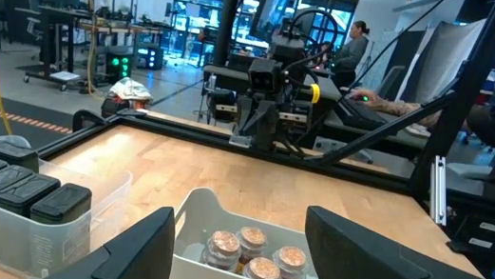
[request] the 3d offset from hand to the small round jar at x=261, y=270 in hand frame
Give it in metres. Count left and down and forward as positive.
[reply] [-0.039, 0.132, 0.144]
